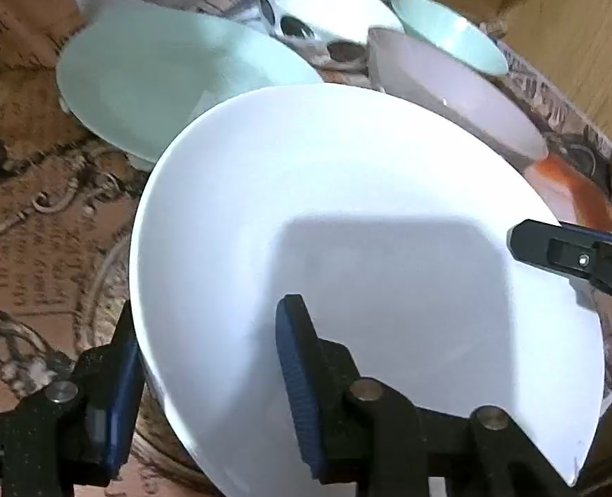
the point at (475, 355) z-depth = 6.2in.
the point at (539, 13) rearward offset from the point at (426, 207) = 10.5in.
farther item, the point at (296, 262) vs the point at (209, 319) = The point at (296, 262).
